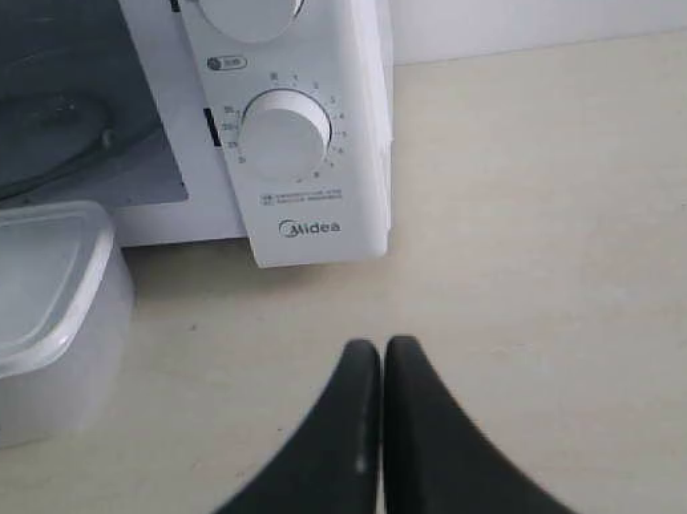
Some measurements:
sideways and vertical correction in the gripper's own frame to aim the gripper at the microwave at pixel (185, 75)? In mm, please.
Left 99mm, up 23mm.
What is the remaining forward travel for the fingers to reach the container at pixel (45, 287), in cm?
21.0cm.
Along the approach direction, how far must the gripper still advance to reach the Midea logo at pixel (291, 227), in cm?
23.9cm.
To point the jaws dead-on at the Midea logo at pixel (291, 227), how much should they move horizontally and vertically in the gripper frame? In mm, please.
Left 50mm, down 62mm.
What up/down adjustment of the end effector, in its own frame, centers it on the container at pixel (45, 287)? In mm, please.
Down 83mm.
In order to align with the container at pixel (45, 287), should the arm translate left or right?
Left.
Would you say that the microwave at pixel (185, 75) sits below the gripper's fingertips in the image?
Nope.
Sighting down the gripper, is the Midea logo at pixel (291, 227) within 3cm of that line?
Nope.
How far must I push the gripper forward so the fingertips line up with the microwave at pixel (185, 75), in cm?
23.8cm.
